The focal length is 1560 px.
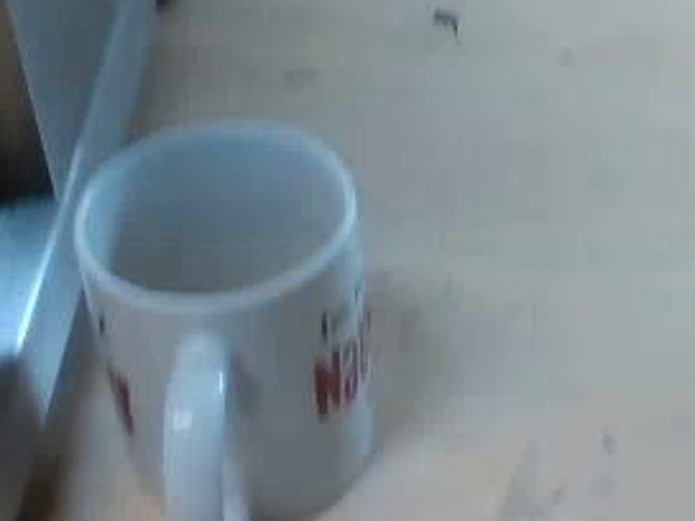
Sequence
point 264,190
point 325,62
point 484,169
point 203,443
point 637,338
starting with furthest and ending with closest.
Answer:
1. point 325,62
2. point 484,169
3. point 637,338
4. point 264,190
5. point 203,443

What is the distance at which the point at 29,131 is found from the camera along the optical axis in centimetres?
51.4

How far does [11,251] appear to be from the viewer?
19.95 inches

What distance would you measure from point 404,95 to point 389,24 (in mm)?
55

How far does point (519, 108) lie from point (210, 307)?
0.854 ft

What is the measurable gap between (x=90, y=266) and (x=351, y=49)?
0.275 m

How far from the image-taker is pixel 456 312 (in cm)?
55.5

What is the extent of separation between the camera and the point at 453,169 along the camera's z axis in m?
0.617

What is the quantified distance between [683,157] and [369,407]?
0.192 m

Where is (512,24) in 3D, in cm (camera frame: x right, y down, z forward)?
(7.3, -10.4, 69.3)

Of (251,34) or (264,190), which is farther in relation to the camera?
(251,34)

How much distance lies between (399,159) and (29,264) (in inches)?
6.95

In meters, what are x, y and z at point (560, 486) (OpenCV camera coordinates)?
(0.068, 0.072, 0.491)

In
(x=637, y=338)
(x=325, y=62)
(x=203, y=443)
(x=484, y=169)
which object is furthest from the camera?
(x=325, y=62)

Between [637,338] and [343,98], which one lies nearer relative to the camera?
[637,338]

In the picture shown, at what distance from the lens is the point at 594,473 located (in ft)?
1.620

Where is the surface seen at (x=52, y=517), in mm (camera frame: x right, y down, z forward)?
(-94, 82, 494)

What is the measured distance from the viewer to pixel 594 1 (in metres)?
0.704

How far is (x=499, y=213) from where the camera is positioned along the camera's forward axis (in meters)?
0.594

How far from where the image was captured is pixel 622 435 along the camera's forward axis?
1.658 feet

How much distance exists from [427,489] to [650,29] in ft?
0.913

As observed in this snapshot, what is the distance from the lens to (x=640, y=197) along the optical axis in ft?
1.957

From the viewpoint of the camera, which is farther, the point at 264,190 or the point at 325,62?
the point at 325,62
